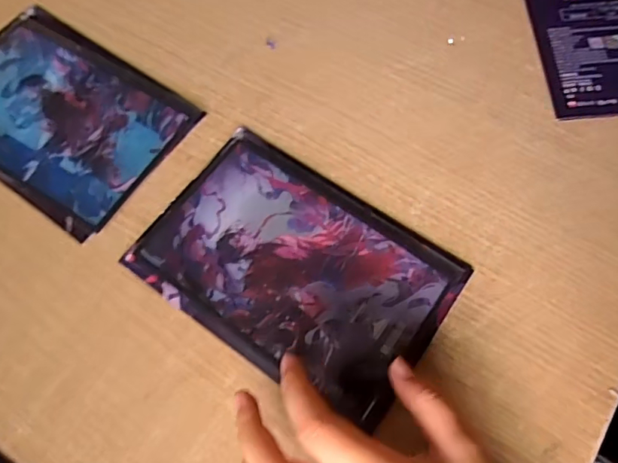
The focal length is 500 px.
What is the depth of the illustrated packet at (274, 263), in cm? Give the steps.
Opposite edges: (172, 201), (422, 354)
Real size: about 18.3 cm
Apparent size = sqrt((422 - 172)^2 + (354 - 201)^2) = 293 px
Depth = focal length * real size / apparent size = 500 * 18.3 / 293 = 31.2 cm
